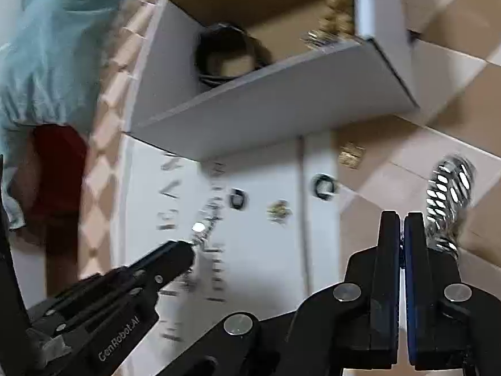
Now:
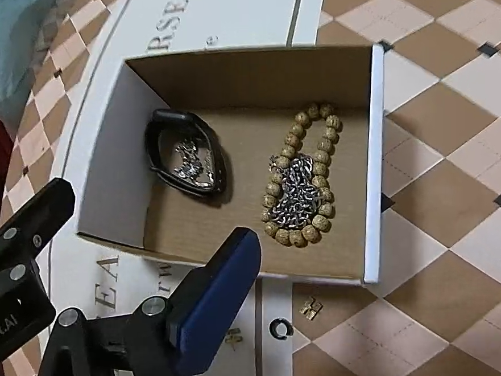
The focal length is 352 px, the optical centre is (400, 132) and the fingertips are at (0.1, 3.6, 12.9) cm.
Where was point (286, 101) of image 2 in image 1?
out of view
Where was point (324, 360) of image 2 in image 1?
[371, 213]
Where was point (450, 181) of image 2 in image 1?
[475, 5]
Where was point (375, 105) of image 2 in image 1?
out of view
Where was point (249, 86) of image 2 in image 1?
out of view
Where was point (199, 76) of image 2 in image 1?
out of view
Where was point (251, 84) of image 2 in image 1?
out of view
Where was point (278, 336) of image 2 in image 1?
[321, 195]
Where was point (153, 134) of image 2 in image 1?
[202, 56]
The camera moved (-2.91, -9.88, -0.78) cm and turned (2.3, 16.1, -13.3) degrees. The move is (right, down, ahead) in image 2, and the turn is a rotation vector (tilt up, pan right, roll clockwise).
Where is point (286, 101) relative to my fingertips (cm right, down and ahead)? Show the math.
In image 1: out of view, so can't triangulate
Depth ≈ 23.4 cm
Right of the camera ≈ -7.8 cm
Down from the camera ≈ -2.2 cm
From the fingertips = (right, down, depth) − fingertips = (-7.8, -2.2, 23.4) − (0.1, 3.6, 12.9) = (-7.9, -5.8, 10.5) cm
Is that point where the fingertips would close? no
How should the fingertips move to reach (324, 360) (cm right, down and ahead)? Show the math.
In image 1: (371, 213)
Lens distortion: too large to triangulate
Depth ≈ 17.7 cm
Right of the camera ≈ -4.6 cm
Down from the camera ≈ 13.8 cm
From the fingertips = (right, down, depth) − fingertips = (-4.6, 13.8, 17.7) − (0.1, 3.6, 12.9) = (-4.7, 10.2, 4.8) cm
Is that point where the fingertips would close? no
